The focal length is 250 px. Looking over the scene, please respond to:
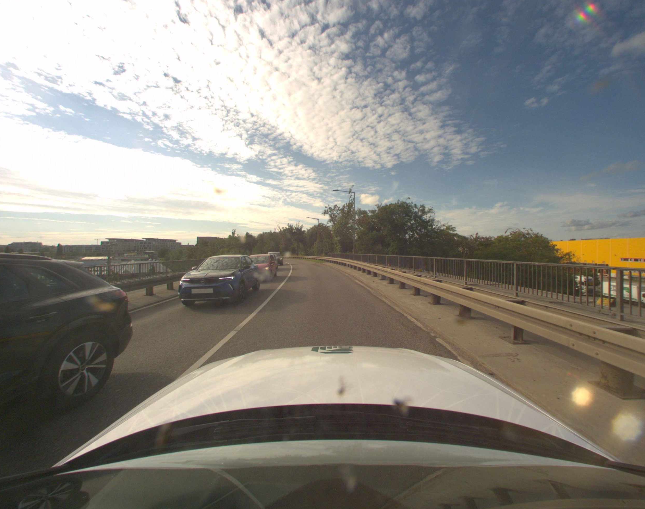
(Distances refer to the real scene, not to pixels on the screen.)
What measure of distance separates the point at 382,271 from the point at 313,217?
44.8 metres

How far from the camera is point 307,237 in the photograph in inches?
2366

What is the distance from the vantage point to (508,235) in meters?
34.5

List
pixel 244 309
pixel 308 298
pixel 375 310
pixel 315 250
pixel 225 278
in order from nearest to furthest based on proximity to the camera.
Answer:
pixel 375 310 < pixel 244 309 < pixel 225 278 < pixel 308 298 < pixel 315 250

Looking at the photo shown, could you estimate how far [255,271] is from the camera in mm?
9995

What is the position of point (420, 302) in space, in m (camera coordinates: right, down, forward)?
(2.54, 1.24, 6.53)

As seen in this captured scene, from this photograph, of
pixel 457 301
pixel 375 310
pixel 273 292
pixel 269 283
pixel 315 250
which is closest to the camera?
pixel 457 301

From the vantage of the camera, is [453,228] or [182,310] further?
[453,228]

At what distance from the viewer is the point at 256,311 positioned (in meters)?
6.63

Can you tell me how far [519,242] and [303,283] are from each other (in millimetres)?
32544

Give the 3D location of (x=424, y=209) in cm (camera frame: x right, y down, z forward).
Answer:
(1290, -562, 3164)

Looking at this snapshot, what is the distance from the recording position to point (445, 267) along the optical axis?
36.6ft

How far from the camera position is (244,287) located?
27.7 feet

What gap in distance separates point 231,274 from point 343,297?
3.49m

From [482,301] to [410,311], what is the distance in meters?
1.88

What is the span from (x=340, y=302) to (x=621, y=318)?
570 centimetres

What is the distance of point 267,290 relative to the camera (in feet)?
33.7

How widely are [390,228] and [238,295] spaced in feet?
83.8

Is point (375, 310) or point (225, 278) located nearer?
point (375, 310)

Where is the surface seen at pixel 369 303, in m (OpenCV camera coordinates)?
(1.33, 1.35, 7.09)

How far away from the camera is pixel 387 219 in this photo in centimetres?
3269

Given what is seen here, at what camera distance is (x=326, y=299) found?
791 cm
